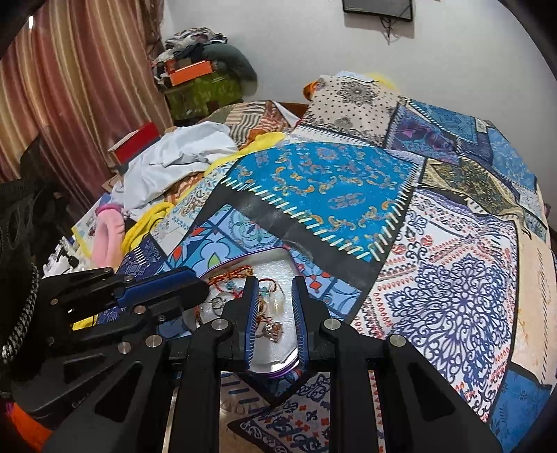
Could you estimate how far the tray at pixel [274, 371] is from the camera (inches)? -> The distance from the camera to the tray at pixel [274, 371] is 4.3 inches.
Could you estimate how far the point at [297, 79] is from the camera (inches)? -> The distance from the camera to the point at [297, 79] is 47.6 inches.
Could you estimate how far the coppery ornament at pixel [271, 329] is from the camera (inches)? -> The distance from the camera to the coppery ornament at pixel [271, 329] is 5.3 inches.
